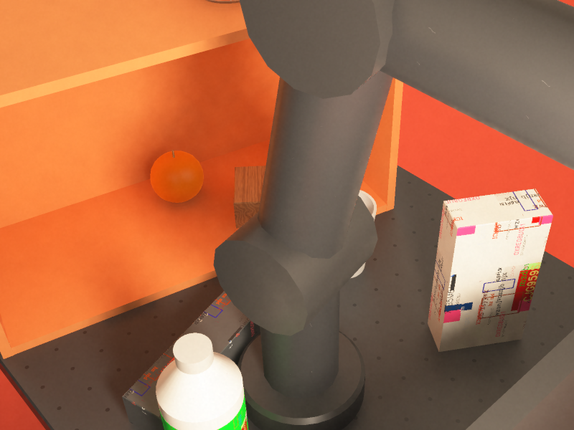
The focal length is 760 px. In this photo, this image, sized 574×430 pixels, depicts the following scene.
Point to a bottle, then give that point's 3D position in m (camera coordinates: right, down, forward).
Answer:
(201, 388), at (-0.066, 0.133, 0.584)

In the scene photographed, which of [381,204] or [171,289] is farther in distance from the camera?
[381,204]

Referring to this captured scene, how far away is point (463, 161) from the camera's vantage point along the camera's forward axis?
6.711 ft

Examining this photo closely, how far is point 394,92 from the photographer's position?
0.818 m

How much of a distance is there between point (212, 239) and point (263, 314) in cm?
29.7

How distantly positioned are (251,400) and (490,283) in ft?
0.803

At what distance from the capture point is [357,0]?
14.91 inches

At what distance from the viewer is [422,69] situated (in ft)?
1.280

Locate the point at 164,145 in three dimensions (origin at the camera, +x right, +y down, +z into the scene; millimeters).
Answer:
(-154, -87, 957)

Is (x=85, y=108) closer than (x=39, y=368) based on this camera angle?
No

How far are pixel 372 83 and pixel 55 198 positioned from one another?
0.584 m

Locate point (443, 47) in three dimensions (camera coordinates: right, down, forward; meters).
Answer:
(0.077, -0.083, 0.376)

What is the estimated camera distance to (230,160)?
3.279 ft

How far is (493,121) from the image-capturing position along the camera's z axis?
0.383 m

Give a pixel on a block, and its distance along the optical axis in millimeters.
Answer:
(247, 192), 886 millimeters

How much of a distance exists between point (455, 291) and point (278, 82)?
15.95 inches

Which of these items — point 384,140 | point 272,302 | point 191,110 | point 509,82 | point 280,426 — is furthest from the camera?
point 191,110

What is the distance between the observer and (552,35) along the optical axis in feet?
1.157

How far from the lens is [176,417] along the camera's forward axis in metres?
0.589

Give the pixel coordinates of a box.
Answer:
[486, 268]
